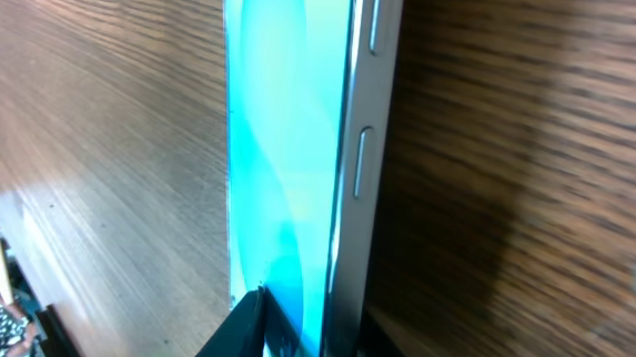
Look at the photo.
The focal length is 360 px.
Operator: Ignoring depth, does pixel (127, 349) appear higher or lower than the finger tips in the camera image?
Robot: lower
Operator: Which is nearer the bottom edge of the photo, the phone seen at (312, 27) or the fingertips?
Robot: the fingertips
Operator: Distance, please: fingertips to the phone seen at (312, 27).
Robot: approx. 69 mm
